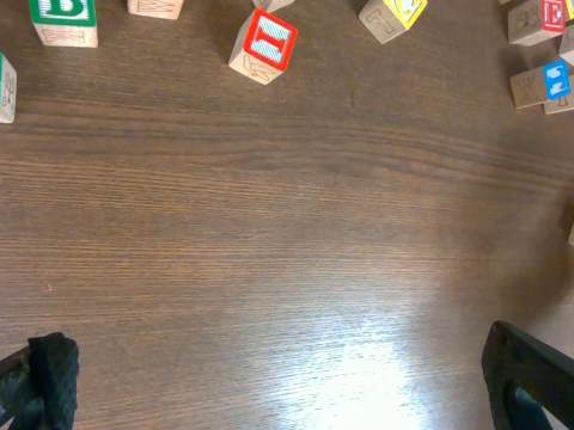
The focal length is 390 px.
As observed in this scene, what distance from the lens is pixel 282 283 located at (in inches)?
11.07

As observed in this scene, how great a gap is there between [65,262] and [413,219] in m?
0.259

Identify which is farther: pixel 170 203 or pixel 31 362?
pixel 170 203

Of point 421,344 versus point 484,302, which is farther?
point 484,302

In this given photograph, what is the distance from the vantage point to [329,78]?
29.1cm

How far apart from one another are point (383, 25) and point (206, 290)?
23.2cm

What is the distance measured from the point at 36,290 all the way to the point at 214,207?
116 mm

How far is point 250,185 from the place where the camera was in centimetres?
26.8

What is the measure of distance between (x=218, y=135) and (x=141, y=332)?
0.449 feet

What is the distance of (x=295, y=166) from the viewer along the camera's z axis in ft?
0.924

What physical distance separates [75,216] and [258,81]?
0.484ft

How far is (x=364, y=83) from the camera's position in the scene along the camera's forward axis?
0.995ft

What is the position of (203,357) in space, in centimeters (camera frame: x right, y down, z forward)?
(-5.6, 9.7, 25.9)

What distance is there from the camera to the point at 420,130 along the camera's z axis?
1.074 ft

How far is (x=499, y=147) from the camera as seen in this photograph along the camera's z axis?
0.366 m

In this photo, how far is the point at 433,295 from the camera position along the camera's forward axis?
0.341 meters

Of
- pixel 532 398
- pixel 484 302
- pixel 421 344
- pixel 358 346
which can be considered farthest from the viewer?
pixel 484 302

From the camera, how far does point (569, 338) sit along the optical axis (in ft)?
1.384

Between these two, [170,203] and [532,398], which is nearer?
[532,398]

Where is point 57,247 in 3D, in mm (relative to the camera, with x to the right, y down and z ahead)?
(-134, 19, 220)

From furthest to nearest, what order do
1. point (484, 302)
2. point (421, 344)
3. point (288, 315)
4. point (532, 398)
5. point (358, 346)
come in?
1. point (484, 302)
2. point (421, 344)
3. point (358, 346)
4. point (288, 315)
5. point (532, 398)

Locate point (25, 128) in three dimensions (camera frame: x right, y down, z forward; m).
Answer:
(-0.148, -0.049, 0.211)

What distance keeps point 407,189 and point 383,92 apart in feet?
0.263
